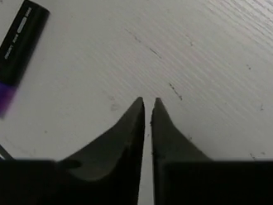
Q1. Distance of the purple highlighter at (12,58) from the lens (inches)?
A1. That's 11.0 inches.

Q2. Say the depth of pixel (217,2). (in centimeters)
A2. 23.4 centimeters, roughly.

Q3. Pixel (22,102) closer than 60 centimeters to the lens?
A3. Yes

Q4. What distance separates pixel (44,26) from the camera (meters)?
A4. It's about 0.282 meters away.

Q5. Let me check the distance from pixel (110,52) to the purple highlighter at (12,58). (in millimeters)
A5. Close to 85 millimeters.

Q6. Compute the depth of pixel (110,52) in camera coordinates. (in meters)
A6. It's about 0.265 meters away.

